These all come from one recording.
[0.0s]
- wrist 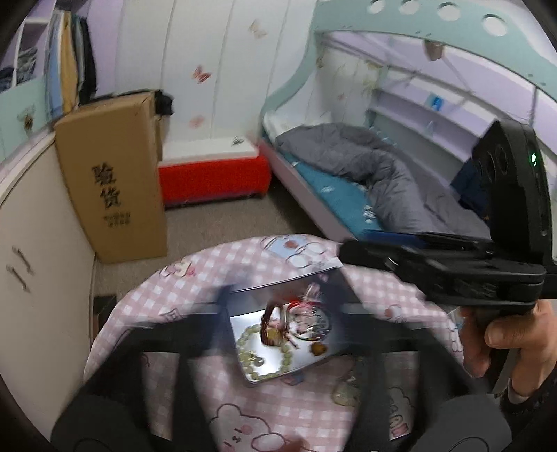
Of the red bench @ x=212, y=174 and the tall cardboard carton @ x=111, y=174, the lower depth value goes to the tall cardboard carton.
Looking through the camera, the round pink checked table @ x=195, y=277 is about 10.7 in away.
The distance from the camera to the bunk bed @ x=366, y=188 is 47.3 in.
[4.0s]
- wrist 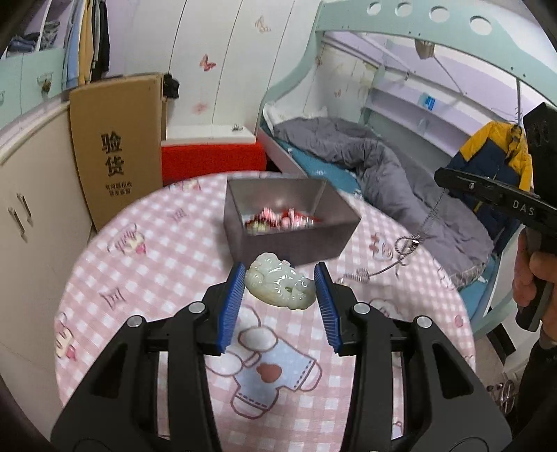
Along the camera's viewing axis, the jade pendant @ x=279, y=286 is 4.6 in out.
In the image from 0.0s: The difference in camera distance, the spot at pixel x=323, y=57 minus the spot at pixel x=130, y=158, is 27.1 in.
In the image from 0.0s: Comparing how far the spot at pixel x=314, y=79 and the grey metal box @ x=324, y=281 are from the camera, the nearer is the grey metal box @ x=324, y=281.
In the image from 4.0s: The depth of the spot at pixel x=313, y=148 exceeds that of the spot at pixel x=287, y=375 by 45.9 in.
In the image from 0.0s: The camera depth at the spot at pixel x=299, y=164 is 50.5 in.
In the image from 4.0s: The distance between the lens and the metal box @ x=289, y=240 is 8.4 in.
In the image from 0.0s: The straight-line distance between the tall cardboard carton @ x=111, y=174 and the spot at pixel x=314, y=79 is 62.8 in.
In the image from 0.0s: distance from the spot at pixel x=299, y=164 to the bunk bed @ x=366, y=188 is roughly 16.7 in
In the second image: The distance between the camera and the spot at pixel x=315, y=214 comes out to 12.9 in.
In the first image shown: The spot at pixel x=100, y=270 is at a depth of 34.2 in.
